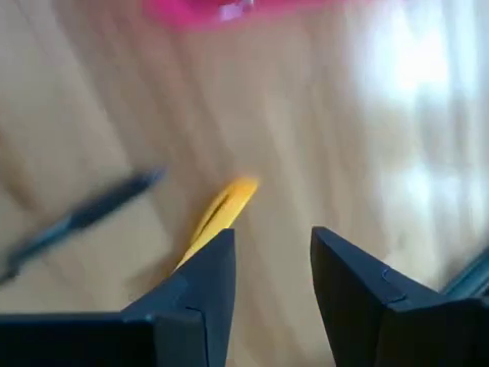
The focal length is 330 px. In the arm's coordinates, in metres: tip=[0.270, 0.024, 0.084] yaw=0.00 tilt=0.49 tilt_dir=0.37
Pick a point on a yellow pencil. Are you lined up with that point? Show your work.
Yellow pencil: at (218, 213)
Going straight down, the gripper lands at: (188, 190)
Offset right in the image ~ 0.016 m
Offset up in the image ~ -0.014 m
Image right, in the arm's axes = (cos(yaw), sin(yaw)) = (cos(0.00), sin(0.00)) = (1.000, 0.000)
Image up, in the arm's axes = (-sin(yaw), cos(yaw)) = (0.000, 1.000)
Move = offset right * image right + offset up * image up = 0.016 * (1.000, 0.000) + (-0.014) * (0.000, 1.000) = (0.016, -0.014) m
Target = tip + move = (0.270, 0.024) + (0.016, -0.014) = (0.286, 0.010) m
Distance to move = sqrt(0.016**2 + (-0.014)**2) = 0.021 m
Lined up (within 0.02 m)? 0.021 >= 0.02, so no
